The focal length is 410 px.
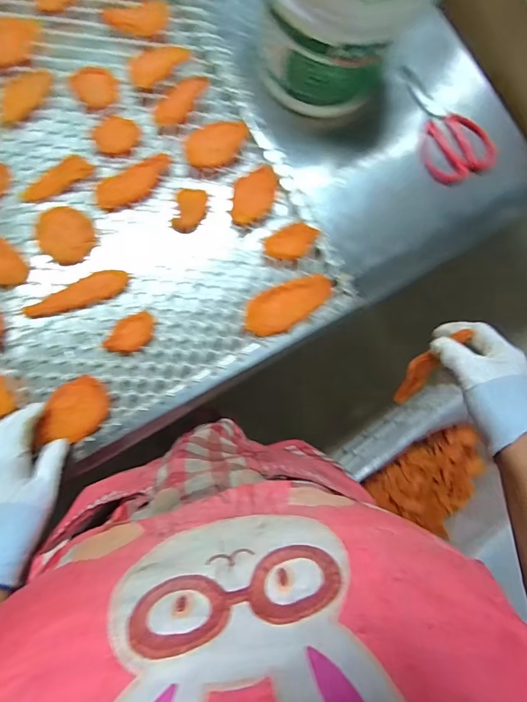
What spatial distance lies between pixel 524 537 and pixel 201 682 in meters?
0.31

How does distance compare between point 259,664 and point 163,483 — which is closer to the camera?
point 259,664

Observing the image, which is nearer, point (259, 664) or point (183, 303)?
point (259, 664)

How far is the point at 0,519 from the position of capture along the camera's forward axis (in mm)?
365

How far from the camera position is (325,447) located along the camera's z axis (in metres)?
1.31

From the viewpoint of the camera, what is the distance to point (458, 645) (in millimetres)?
171

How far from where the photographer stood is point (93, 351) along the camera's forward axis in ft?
1.58

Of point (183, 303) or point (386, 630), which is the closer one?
point (386, 630)

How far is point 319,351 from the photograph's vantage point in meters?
1.26

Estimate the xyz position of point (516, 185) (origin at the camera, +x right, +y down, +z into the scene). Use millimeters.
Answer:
(359, -235, 582)

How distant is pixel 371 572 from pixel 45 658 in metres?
0.15

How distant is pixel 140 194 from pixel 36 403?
0.28m

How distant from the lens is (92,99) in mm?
506

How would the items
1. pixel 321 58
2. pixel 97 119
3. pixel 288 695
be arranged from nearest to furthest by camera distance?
1. pixel 288 695
2. pixel 321 58
3. pixel 97 119

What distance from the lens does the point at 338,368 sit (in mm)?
1260

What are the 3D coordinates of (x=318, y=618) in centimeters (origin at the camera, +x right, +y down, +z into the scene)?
(2.4, 11.6, 17.8)

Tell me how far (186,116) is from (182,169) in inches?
2.54

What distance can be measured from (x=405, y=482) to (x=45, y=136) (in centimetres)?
107.6

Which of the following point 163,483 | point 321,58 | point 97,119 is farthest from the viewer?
point 97,119

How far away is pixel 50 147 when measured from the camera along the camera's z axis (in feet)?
1.64

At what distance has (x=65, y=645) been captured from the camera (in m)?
0.17

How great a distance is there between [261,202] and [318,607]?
446 millimetres

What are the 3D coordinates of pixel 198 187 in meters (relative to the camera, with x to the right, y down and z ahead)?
(-0.081, -0.202, 0.507)
